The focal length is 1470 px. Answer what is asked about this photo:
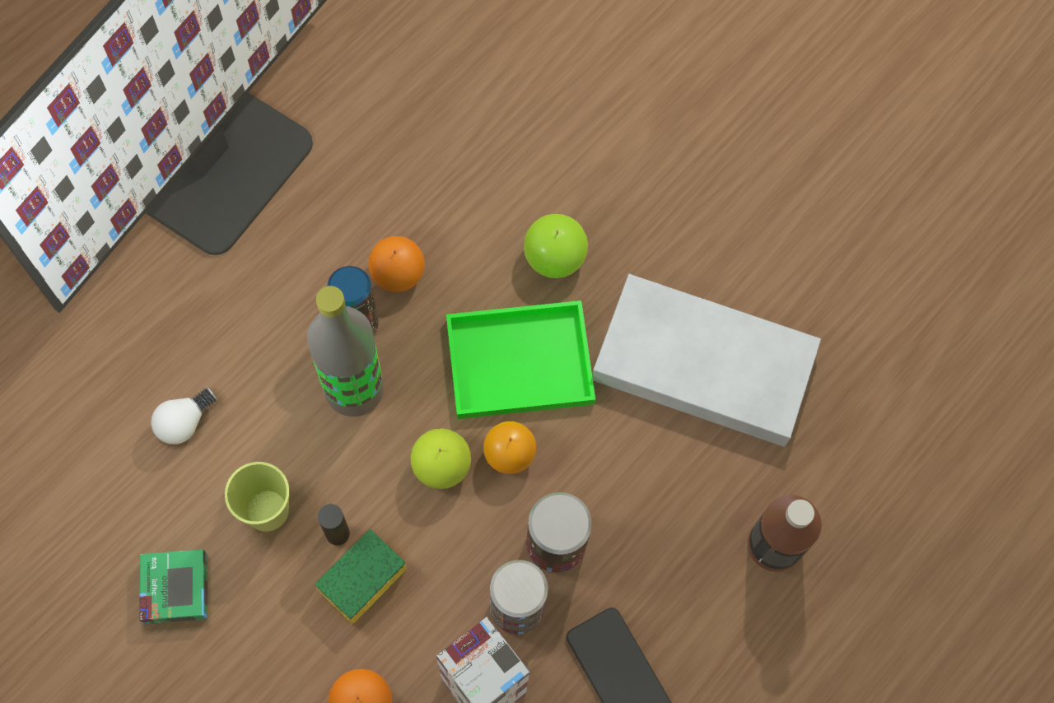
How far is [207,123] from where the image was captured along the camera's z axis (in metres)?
1.868

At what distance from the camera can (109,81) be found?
1.609 meters

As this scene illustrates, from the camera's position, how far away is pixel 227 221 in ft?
6.381

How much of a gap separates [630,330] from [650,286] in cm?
6.7

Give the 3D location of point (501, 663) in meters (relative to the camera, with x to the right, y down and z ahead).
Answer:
(-0.028, 0.334, 1.576)

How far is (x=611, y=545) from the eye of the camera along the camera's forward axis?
5.960 feet

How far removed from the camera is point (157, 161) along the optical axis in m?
1.807

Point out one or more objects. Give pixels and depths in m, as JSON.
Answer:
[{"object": "box", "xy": [482, 668], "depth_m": 1.574}, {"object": "tray", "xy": [520, 360], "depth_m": 1.895}]

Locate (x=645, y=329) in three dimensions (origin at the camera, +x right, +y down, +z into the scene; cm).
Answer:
(15.0, -2.8, 187.4)

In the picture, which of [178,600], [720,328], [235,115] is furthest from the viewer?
[235,115]

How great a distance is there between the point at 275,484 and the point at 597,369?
1.388 ft

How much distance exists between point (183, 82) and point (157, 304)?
31.2 cm

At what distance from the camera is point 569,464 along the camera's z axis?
1851 millimetres

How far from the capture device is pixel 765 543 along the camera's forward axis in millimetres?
1732

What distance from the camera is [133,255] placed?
6.351ft

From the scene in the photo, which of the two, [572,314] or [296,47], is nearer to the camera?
[572,314]

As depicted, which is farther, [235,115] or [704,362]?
[235,115]

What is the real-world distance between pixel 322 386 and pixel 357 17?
0.573m
